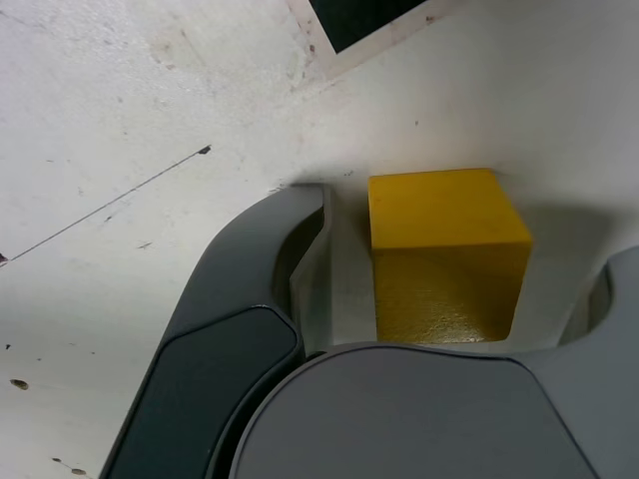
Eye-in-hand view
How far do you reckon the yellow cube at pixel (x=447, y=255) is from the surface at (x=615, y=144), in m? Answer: The distance is about 0.072 m.
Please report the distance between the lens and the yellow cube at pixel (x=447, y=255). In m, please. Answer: It's about 0.099 m away.
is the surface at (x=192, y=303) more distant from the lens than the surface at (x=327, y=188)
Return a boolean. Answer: False
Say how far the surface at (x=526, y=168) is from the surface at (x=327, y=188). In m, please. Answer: Roughly 0.065 m.
